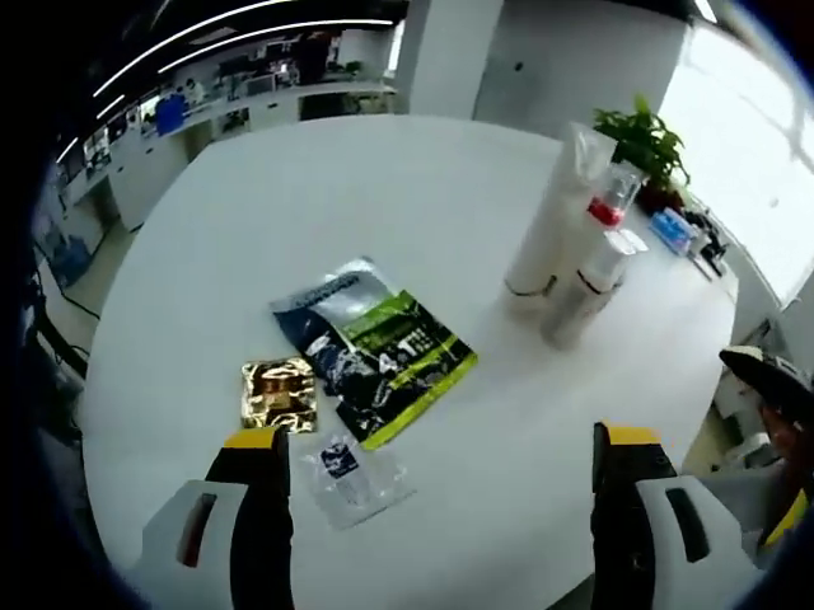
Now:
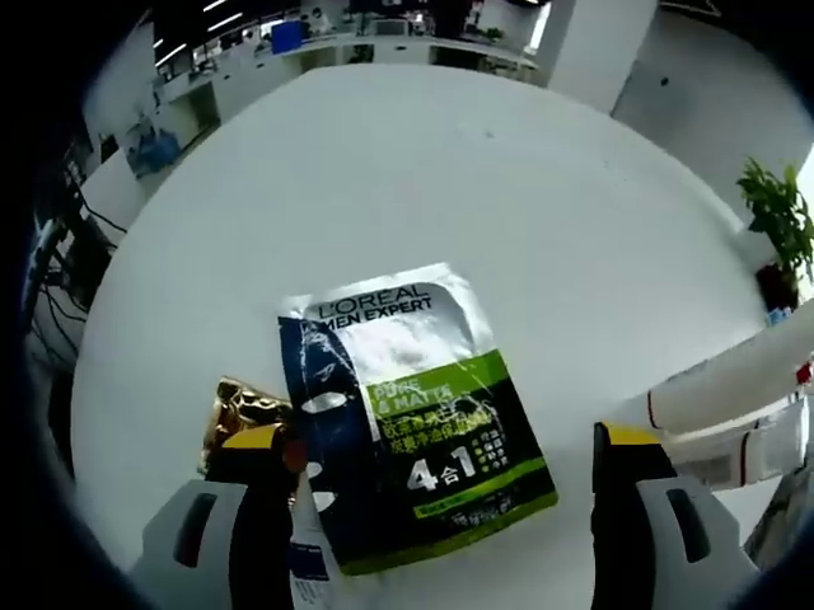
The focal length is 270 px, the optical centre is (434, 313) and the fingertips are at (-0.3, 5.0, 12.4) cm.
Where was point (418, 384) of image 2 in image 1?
[367, 318]
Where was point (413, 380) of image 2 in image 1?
[364, 317]
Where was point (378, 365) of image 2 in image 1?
[341, 316]
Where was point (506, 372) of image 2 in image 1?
[413, 299]
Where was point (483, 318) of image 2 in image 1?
[389, 279]
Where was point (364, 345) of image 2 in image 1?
[329, 309]
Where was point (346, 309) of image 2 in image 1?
[311, 296]
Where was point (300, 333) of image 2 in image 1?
[290, 317]
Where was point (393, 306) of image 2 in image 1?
[338, 287]
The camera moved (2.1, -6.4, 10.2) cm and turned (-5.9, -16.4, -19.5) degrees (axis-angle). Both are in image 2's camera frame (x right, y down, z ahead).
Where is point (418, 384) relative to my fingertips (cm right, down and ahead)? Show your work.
In image 1: (367, 318)
Lens distortion: small
Without the rotation = (367, 318) rotated by (5.9, 16.4, 19.5) degrees = (451, 281)
Shift in y = 281 − 384 = -103 px
Pixels from centre = 281 − 313 = -32 px
Depth = (focal length × move down − pixels from centre × move ahead) ÷ shift = (270 × (-6.4) − (-32) × 10.2) ÷ (-103) = (-1728 − (-326.4)) ÷ (-103) = -1401.6 ÷ (-103) = 13.6 cm
Right of the camera = (x − centre x) × depth ÷ focal length = (418 − 434) × 13.6 ÷ 270 = -0.8 cm
Down from the camera = (y − centre y) × depth ÷ focal length = (384 − 313) × 13.6 ÷ 270 = 3.6 cm
Offset = (right, down, depth) − fingertips = (-0.8, 3.6, 13.6) − (-0.3, 5.0, 12.4) = (-0.5, -1.4, 1.2) cm
Is that point where the fingertips would close? maybe
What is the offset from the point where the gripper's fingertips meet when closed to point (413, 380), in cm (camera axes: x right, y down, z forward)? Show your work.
In image 1: (364, 317)
Lens distortion: small
Without the rotation = (364, 317) rotated by (5.9, 16.4, 19.5) degrees = (448, 280)
Shift in y = 280 − 380 = -100 px
Pixels from centre = 280 − 313 = -33 px
Depth = (focal length × move down − pixels from centre × move ahead) ÷ shift = (270 × (-6.4) − (-33) × 10.2) ÷ (-100) = (-1728 − (-336.6)) ÷ (-100) = -1391.4 ÷ (-100) = 13.9 cm
Right of the camera = (x − centre x) × depth ÷ focal length = (413 − 434) × 13.9 ÷ 270 = -1.1 cm
Down from the camera = (y − centre y) × depth ÷ focal length = (380 − 313) × 13.9 ÷ 270 = 3.4 cm
Offset = (right, down, depth) − fingertips = (-1.1, 3.4, 13.9) − (-0.3, 5.0, 12.4) = (-0.8, -1.6, 1.5) cm
Is that point where the fingertips would close? maybe
